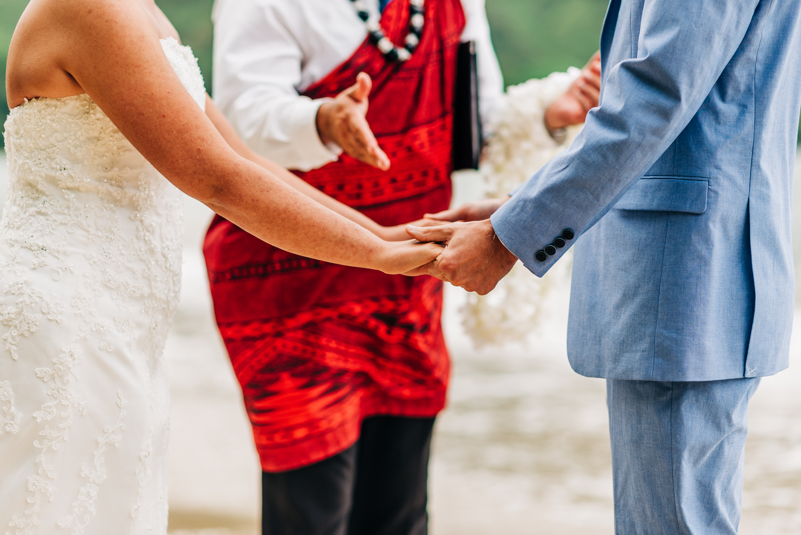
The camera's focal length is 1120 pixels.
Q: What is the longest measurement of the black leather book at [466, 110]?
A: 9.4 in
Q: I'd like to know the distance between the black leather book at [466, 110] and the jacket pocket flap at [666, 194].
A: 22.9 in
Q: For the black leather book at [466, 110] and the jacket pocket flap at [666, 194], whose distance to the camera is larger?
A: the black leather book
